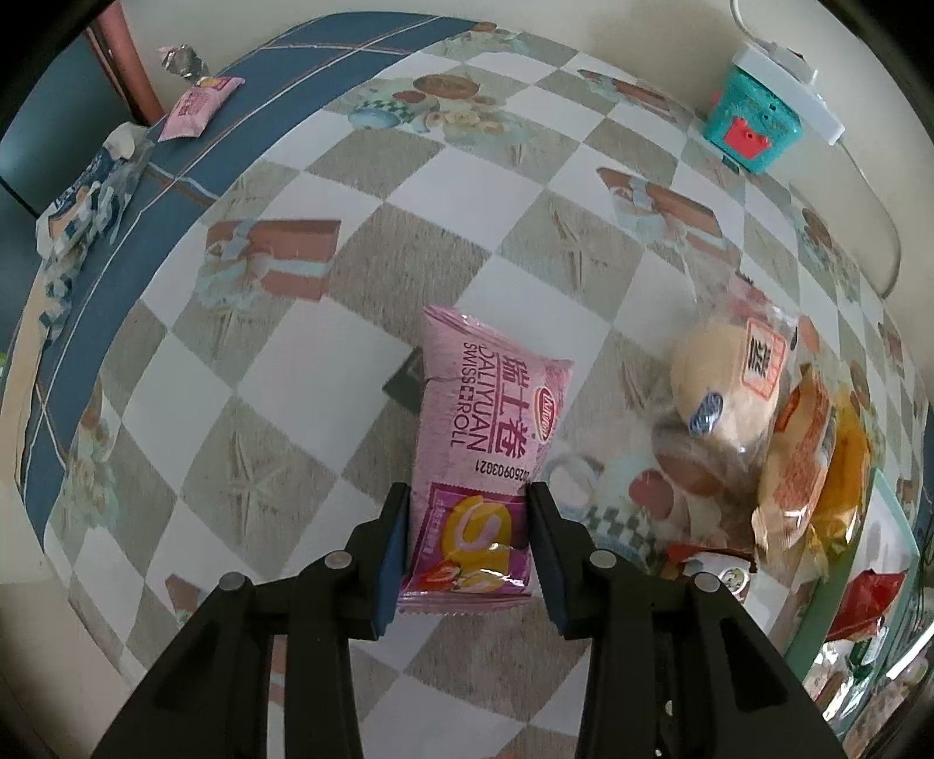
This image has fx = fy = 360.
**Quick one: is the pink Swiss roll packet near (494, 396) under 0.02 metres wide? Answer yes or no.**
No.

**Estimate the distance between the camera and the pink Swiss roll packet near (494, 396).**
Approximately 0.108 metres.

